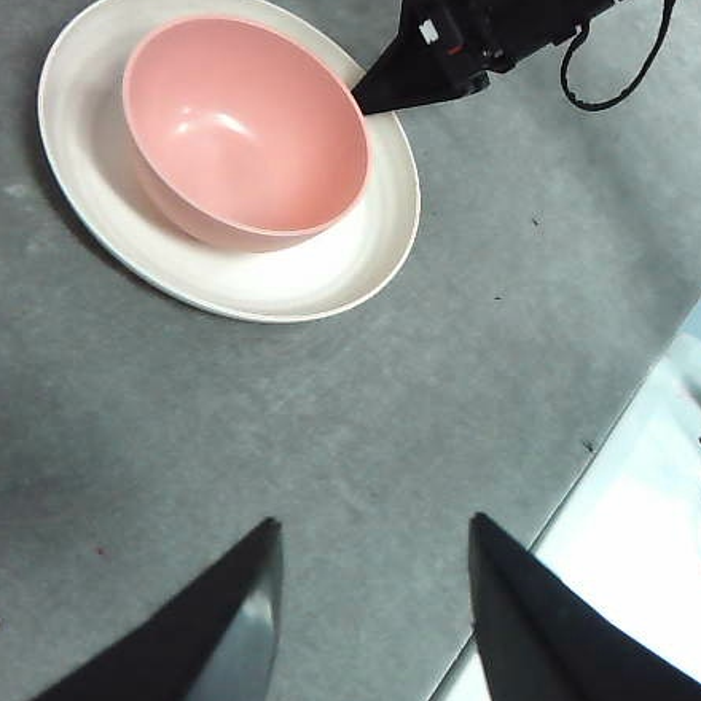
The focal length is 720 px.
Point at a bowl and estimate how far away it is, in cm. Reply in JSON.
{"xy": [247, 125], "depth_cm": 41.1}
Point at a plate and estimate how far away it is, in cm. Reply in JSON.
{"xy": [336, 268], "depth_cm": 40.2}
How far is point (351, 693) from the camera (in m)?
0.317
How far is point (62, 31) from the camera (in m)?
0.357
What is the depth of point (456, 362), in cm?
42.3
